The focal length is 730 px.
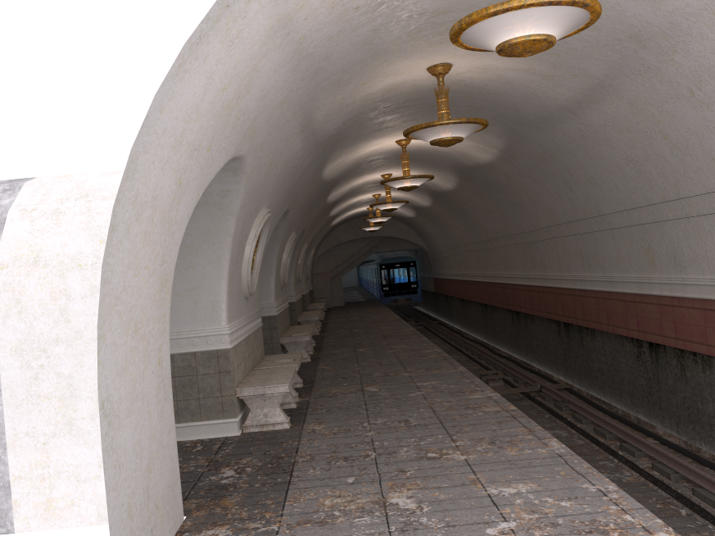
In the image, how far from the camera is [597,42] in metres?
7.21

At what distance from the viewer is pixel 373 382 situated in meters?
10.9

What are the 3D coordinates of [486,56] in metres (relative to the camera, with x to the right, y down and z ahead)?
(1.46, -2.40, 8.31)

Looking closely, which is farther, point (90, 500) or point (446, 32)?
point (446, 32)

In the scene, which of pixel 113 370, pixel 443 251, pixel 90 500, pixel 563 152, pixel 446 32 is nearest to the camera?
pixel 113 370

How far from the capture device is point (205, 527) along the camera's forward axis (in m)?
5.12

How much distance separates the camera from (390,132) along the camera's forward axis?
12422mm

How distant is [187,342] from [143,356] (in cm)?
350

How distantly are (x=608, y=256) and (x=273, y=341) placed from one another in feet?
20.8

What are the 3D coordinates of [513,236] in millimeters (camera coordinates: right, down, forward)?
(3638, -734, 17022)

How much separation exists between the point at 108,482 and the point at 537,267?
13117 mm

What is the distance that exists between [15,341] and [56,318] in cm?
35

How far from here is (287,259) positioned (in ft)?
49.9

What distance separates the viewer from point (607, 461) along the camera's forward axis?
9.72m

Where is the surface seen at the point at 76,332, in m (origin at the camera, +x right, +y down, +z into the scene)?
(-2.10, 0.48, 5.38)

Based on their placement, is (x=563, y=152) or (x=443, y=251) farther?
(x=443, y=251)

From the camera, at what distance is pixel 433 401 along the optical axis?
9014 mm

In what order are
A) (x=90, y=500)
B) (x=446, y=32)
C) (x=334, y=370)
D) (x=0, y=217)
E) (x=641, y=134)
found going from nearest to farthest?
(x=90, y=500) → (x=0, y=217) → (x=446, y=32) → (x=641, y=134) → (x=334, y=370)

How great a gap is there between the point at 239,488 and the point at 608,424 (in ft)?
21.4

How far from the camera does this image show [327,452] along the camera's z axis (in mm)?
6929

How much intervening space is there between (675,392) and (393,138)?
6269 mm

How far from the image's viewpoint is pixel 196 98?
174 inches

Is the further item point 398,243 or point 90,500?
point 398,243
